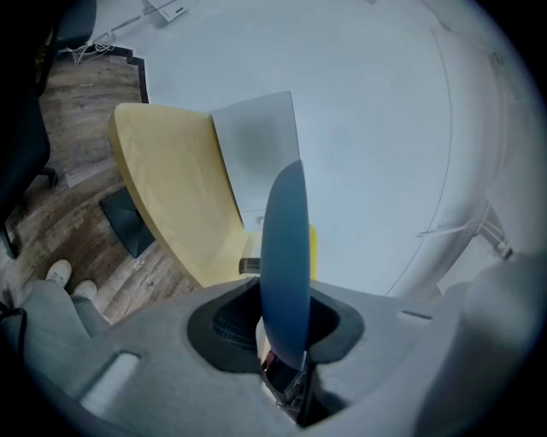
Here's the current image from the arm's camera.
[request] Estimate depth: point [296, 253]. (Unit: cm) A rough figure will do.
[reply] 8 centimeters
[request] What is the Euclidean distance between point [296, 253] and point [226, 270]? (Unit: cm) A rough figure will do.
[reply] 37 centimeters
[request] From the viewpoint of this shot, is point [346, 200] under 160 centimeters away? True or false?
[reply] True
